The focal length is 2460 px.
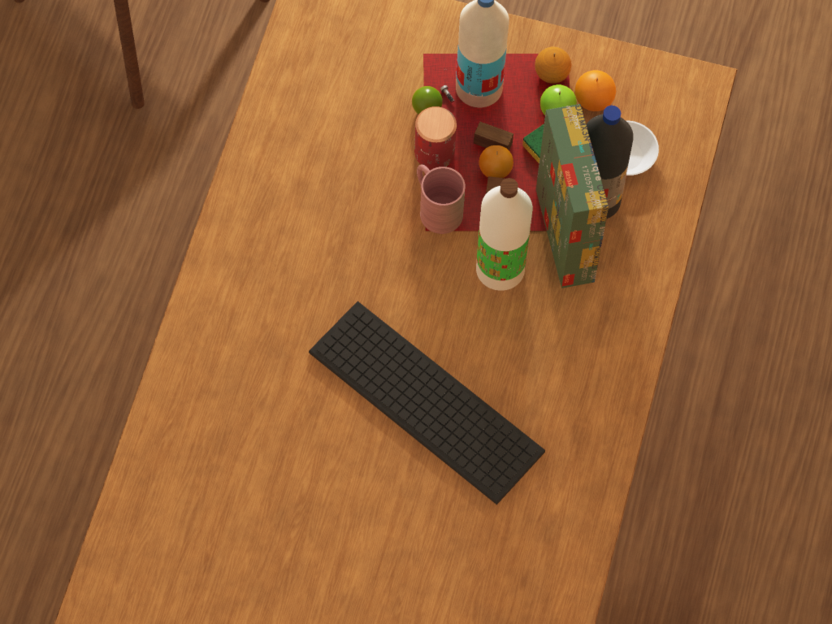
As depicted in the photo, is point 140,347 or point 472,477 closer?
point 472,477

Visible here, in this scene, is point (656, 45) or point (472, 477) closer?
point (472, 477)

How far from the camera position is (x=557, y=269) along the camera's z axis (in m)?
4.413

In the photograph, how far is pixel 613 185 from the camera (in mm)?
4358

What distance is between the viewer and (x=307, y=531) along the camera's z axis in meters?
4.205

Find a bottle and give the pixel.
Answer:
(504,236)

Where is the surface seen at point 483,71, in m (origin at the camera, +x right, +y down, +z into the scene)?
(0.123, -0.434, 4.454)

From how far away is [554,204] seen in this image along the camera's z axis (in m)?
4.323

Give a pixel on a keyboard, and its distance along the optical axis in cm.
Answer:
(427, 402), 429.3 cm

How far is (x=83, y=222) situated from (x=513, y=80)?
107.5cm

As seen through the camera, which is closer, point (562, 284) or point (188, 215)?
point (562, 284)

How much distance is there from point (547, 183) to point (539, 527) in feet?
2.016

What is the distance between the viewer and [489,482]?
423.1cm

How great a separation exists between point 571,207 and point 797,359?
107.0 centimetres

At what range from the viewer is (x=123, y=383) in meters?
5.005

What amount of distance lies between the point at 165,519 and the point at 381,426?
407mm

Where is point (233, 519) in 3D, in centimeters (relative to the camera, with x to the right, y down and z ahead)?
(-31.2, 35.5, 421.2)

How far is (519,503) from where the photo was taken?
166.67 inches

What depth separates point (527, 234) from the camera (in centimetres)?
426.2
